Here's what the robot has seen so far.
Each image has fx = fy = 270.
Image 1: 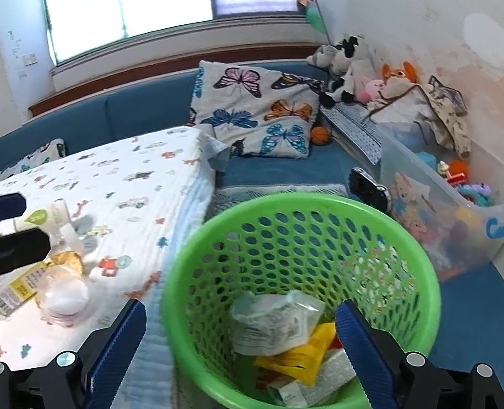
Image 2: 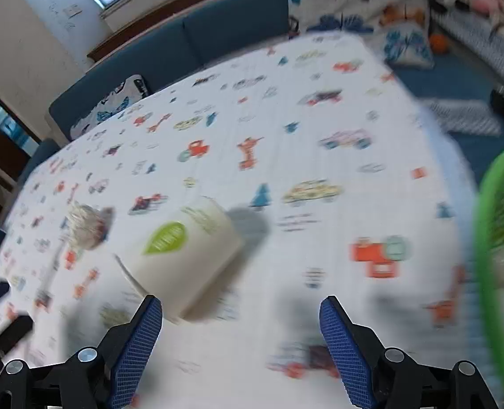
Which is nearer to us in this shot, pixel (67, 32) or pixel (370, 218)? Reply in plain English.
Measured from the camera, the closer of pixel (67, 32) and pixel (370, 218) is pixel (370, 218).
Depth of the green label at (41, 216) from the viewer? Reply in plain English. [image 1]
The green label at (41, 216) sits 28.2cm from the camera.
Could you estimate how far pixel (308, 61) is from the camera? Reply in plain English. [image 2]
In camera coordinates, pixel (308, 61) has a depth of 38.3cm.
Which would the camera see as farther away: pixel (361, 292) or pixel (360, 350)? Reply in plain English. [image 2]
Seen from the camera, of pixel (361, 292) and pixel (360, 350) the further one is pixel (361, 292).
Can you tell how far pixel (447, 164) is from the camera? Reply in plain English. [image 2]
The distance from the camera to pixel (447, 164) is 19.7cm.
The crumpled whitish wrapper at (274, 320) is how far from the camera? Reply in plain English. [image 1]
The range from the camera to the crumpled whitish wrapper at (274, 320) is 33.1cm.
